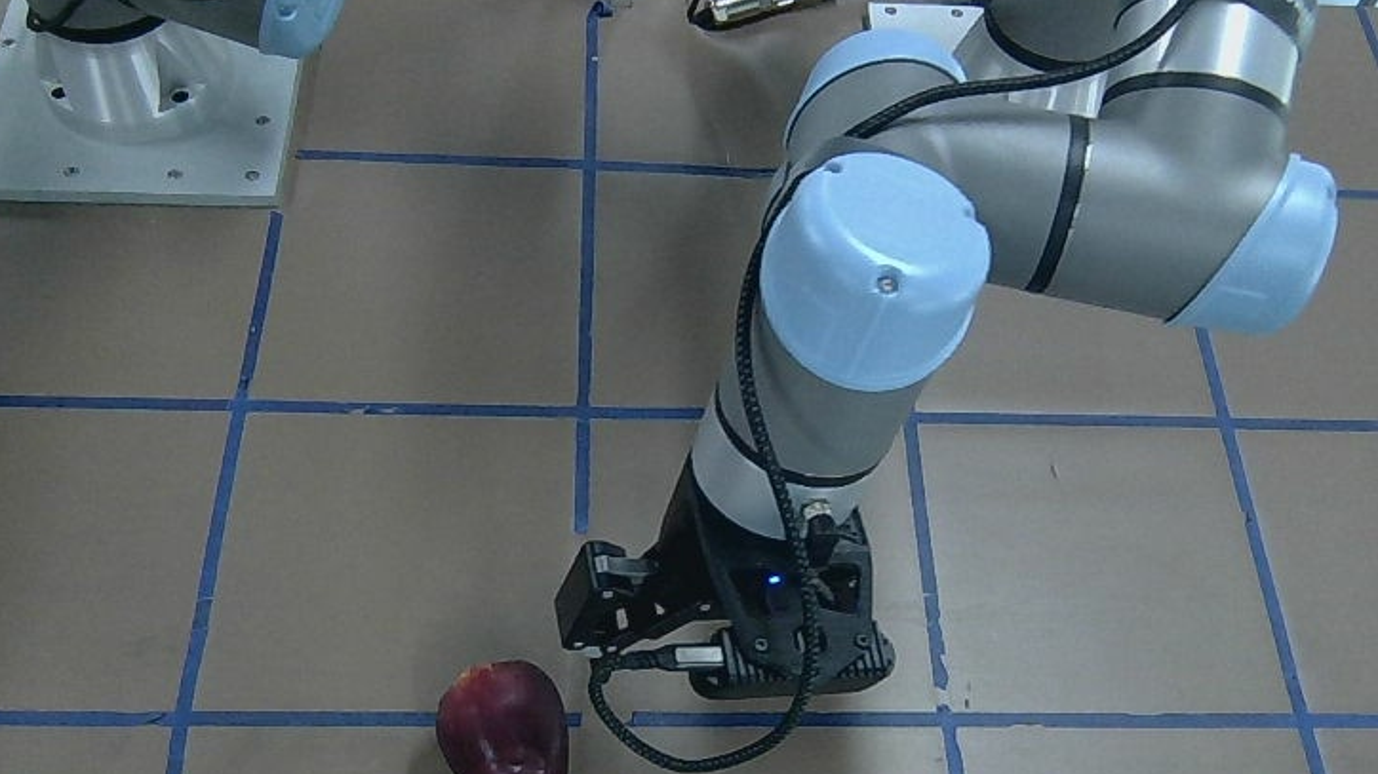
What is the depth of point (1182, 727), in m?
0.868
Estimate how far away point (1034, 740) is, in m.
0.861
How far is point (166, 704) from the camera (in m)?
0.845
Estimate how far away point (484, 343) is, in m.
0.997
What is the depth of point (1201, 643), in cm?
90.0
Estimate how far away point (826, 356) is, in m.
0.470
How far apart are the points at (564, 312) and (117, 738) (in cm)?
43.7
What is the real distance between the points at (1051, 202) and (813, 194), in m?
0.125
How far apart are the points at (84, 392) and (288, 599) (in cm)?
23.2
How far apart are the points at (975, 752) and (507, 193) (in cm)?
57.2
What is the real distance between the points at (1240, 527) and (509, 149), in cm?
64.5
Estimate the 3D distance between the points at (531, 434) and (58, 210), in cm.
43.2
